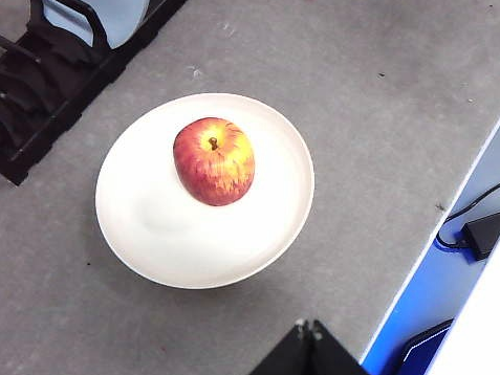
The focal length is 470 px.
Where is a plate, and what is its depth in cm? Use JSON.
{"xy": [174, 240], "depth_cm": 43.9}
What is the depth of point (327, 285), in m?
0.426
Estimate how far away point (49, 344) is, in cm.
41.7
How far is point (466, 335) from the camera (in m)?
0.408
